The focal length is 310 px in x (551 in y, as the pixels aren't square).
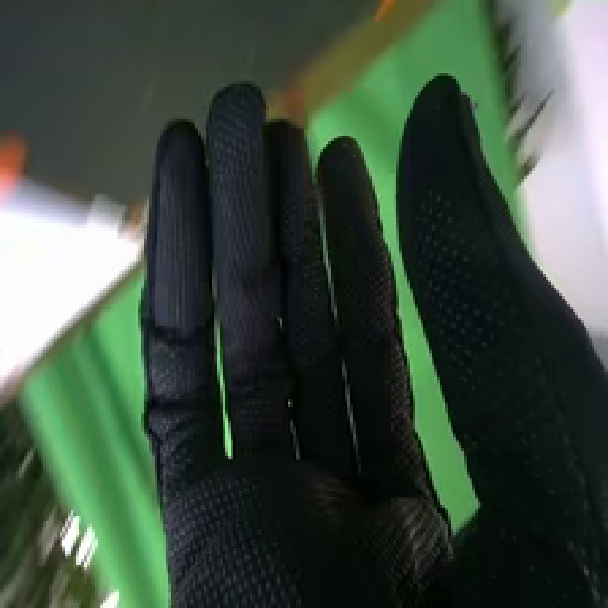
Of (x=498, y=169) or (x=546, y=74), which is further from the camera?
(x=546, y=74)

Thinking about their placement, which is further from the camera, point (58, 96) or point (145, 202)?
point (145, 202)

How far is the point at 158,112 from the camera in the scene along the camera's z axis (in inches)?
7.52

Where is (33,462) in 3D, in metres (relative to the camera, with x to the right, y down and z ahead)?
(-2.173, 0.721, 2.420)

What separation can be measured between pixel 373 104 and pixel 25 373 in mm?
1185

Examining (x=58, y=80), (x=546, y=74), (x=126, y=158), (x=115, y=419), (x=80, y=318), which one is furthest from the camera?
(x=546, y=74)

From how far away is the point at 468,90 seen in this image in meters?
1.255

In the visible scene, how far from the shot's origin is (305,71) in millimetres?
291

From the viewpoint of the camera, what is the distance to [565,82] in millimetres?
2361

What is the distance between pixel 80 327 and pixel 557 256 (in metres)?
3.502

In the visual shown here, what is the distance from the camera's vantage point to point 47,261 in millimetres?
217

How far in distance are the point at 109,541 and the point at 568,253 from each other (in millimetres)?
3514

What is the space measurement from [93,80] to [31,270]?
0.118m

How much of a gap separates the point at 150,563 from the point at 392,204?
129.0cm

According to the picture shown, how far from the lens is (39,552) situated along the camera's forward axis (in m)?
2.468

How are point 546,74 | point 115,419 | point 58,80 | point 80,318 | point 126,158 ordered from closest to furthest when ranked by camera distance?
1. point 58,80
2. point 126,158
3. point 80,318
4. point 115,419
5. point 546,74

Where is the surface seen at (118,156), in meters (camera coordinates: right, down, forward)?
(-0.119, -0.052, 0.192)

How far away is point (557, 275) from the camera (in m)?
2.805

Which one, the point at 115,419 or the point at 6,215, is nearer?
the point at 6,215

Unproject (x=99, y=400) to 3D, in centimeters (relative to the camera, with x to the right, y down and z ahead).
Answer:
(-83.1, 22.2, 121.5)

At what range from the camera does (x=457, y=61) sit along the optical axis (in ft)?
4.080

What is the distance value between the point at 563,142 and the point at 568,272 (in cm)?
68.5

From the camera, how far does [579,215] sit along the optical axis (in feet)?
8.300
